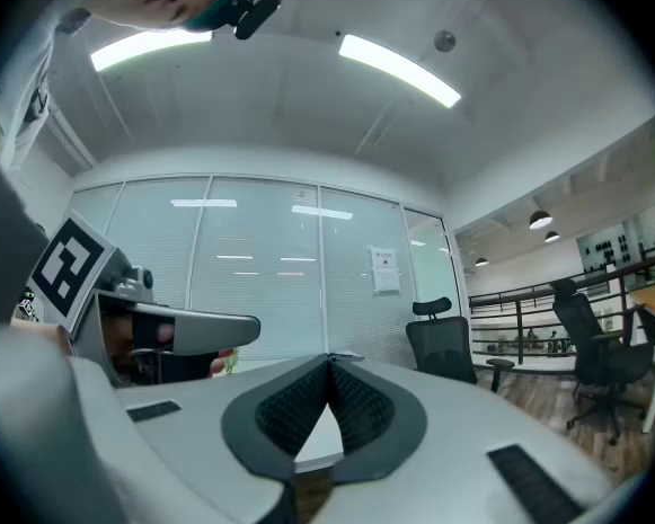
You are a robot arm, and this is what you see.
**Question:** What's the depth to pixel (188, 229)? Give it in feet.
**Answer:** 4.1 ft

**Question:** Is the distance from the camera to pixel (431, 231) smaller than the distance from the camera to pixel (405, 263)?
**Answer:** No

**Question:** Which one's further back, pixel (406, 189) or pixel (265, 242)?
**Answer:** Pixel (406, 189)

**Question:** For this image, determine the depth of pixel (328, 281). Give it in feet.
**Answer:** 5.0 ft

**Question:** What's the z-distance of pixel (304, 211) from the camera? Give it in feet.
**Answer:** 5.4 ft

